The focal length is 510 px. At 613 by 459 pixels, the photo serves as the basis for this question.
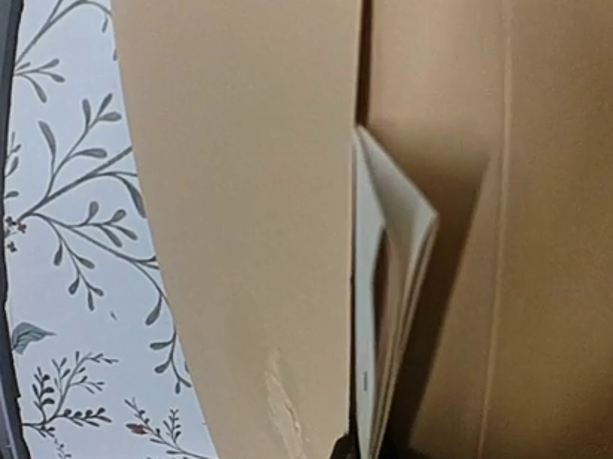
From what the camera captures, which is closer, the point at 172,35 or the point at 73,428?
the point at 172,35

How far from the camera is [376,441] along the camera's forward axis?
0.087 meters

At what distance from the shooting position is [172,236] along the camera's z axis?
0.141 metres

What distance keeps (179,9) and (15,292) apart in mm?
122

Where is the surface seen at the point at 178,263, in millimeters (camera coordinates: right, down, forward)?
(-37, 10, 144)

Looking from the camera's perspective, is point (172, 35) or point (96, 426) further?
point (96, 426)

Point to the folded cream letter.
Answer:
(385, 245)

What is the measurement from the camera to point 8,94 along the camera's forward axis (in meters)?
0.135

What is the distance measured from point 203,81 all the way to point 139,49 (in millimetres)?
24

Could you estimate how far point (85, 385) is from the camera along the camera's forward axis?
181mm

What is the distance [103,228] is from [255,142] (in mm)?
67

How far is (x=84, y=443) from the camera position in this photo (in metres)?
0.199

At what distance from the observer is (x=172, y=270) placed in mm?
147

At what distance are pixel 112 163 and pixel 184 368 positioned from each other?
7.3 cm

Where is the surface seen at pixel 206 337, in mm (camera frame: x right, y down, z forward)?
(-31, 33, 151)

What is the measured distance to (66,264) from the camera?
15.7 centimetres

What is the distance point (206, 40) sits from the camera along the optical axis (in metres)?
0.109

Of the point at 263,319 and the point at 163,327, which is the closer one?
the point at 263,319
